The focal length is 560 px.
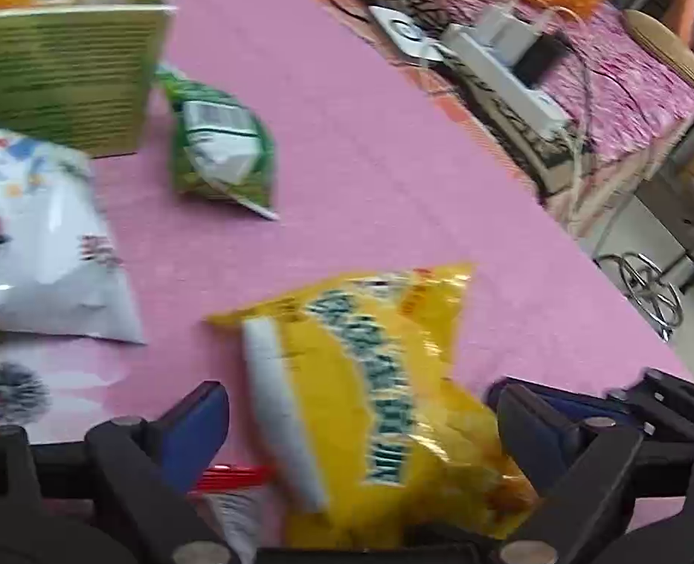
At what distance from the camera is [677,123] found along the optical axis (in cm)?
115.3

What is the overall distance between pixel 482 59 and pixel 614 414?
1.799ft

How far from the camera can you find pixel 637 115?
90.2cm

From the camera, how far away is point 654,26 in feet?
4.924

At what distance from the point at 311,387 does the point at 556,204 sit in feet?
1.636

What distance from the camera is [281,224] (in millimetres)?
227

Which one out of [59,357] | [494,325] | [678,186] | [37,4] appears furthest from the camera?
[678,186]

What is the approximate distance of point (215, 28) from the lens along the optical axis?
30.2 cm

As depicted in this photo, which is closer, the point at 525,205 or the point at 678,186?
the point at 525,205

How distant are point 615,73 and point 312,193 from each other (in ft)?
3.460

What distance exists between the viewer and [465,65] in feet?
2.042

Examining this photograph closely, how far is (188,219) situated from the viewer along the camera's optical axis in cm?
20.8

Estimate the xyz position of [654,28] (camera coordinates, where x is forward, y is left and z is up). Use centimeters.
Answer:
(149.1, -101.7, 83.4)

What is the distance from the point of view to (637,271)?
5.243 feet

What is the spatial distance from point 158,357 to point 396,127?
201 millimetres

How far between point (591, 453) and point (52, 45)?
7.34 inches

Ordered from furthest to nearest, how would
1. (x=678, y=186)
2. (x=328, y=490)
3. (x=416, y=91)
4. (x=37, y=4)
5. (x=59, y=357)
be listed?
1. (x=678, y=186)
2. (x=416, y=91)
3. (x=37, y=4)
4. (x=59, y=357)
5. (x=328, y=490)

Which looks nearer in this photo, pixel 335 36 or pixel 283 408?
pixel 283 408

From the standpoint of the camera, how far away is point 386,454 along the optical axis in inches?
5.18

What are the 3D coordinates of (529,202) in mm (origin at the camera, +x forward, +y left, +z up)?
(321, -110, 48)

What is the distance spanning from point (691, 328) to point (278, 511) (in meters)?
2.062

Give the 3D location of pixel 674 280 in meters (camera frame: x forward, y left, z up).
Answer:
(1.782, -1.197, -0.004)

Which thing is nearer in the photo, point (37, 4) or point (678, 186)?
point (37, 4)
